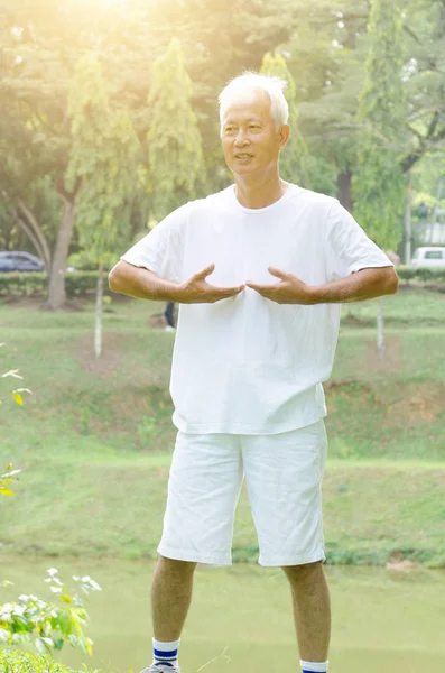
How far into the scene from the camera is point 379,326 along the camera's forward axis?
14.3 m

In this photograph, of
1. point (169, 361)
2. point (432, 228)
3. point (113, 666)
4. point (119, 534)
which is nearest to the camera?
point (113, 666)

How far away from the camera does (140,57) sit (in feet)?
58.5

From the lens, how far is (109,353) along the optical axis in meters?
14.2

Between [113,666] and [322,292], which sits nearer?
[322,292]

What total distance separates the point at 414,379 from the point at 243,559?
5.11 m

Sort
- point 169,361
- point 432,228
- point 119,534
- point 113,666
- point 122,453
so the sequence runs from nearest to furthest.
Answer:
point 113,666
point 119,534
point 122,453
point 169,361
point 432,228

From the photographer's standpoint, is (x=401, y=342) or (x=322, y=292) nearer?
(x=322, y=292)

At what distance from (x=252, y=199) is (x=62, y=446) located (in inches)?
355

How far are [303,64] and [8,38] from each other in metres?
4.64

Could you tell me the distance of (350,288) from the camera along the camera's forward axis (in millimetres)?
2943

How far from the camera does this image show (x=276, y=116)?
10.1ft

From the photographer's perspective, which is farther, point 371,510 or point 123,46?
point 123,46

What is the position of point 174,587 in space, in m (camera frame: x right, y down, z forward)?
(-0.13, 0.66, 3.12)

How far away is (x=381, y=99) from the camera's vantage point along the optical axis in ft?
45.1

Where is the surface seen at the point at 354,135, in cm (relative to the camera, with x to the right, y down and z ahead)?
(197, -300, 1767)

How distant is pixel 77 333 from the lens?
1493 cm

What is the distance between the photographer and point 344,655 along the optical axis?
5500 millimetres

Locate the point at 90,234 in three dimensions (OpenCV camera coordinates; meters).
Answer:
(-1.52, -1.16, 13.60)

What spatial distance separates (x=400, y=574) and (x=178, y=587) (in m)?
5.50

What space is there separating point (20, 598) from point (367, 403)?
34.9 ft

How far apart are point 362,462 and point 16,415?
3.84 meters

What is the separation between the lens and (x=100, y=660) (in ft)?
16.8
